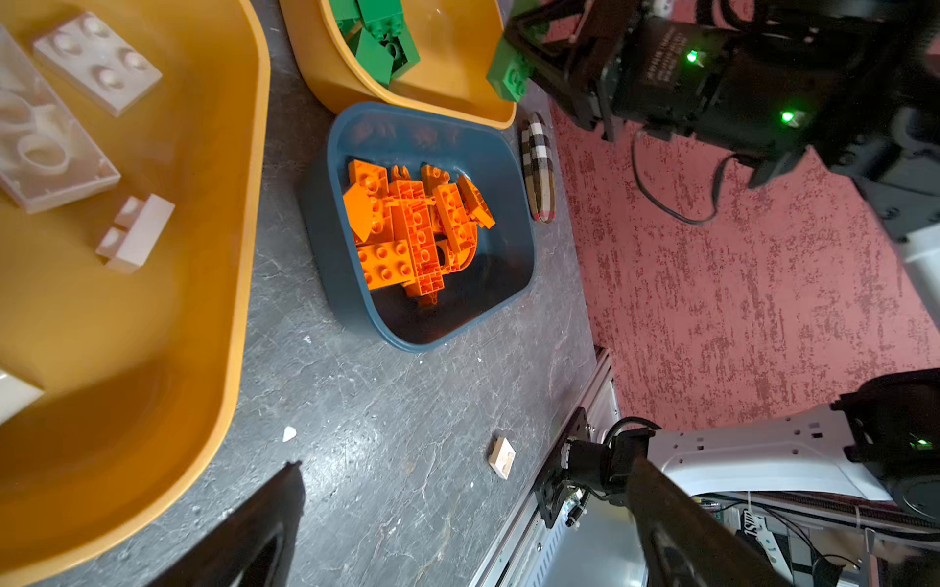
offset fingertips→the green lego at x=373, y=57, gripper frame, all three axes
About 0.073 m to the left, 0.125 m up and 0.250 m forward.
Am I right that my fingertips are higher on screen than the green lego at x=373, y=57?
No.
